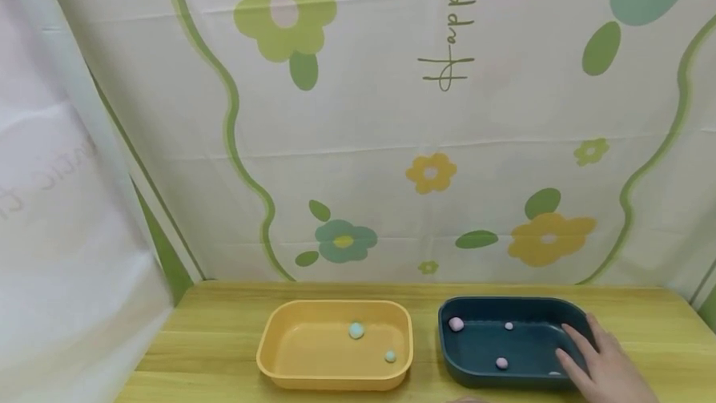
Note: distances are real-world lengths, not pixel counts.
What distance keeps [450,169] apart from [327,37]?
27.2 cm

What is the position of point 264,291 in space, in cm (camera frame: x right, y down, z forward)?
(-20.0, 21.4, 78.3)

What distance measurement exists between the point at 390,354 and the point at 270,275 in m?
0.333

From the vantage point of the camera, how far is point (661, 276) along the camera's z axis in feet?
2.264

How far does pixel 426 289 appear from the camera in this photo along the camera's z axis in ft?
2.462

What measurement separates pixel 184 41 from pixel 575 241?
721mm

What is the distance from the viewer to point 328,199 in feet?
2.149

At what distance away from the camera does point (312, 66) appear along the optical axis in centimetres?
52.2

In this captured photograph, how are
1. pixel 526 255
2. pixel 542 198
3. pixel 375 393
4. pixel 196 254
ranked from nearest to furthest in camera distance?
pixel 375 393
pixel 542 198
pixel 526 255
pixel 196 254

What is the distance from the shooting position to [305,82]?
0.537 m

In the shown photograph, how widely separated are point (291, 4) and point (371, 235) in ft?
1.381

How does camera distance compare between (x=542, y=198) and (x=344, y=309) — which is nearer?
(x=542, y=198)

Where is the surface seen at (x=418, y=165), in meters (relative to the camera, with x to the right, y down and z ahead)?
(0.097, -0.063, 0.602)

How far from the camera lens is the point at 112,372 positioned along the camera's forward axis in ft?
1.910

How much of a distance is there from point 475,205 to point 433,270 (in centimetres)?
18.9

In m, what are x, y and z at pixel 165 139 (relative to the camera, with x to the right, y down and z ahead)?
(-0.310, -0.109, 0.621)

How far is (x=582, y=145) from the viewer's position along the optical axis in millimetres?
559

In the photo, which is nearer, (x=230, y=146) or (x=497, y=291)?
(x=230, y=146)

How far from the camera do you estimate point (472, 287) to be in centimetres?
74.9

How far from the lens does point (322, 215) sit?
68.1 centimetres

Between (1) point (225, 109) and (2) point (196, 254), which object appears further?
(2) point (196, 254)

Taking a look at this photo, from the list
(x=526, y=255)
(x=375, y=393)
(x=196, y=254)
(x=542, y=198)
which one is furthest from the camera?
(x=196, y=254)

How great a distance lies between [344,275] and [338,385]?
10.42 inches
